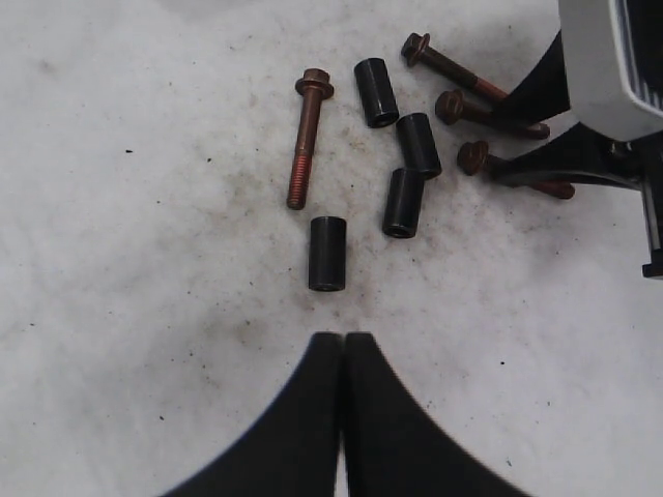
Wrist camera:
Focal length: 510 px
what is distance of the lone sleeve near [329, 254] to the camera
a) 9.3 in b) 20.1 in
a) 9.3 in
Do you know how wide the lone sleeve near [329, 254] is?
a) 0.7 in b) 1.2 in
a) 0.7 in
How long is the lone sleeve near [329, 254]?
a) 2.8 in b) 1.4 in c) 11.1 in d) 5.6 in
b) 1.4 in
